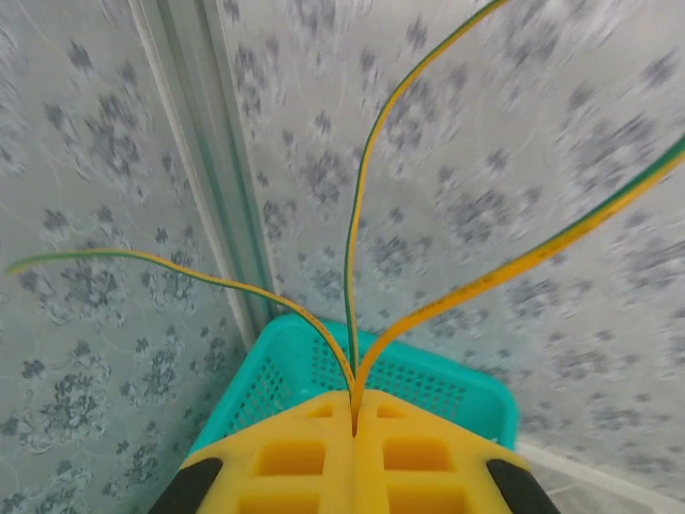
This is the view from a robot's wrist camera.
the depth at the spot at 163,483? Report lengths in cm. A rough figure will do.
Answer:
41 centimeters.
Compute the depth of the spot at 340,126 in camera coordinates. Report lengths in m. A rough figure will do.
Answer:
0.28 meters.
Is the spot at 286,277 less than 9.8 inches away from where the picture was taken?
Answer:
Nope.
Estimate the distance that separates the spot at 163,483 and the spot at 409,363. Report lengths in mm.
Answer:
268 millimeters.
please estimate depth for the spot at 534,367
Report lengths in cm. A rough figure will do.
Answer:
38 centimeters.
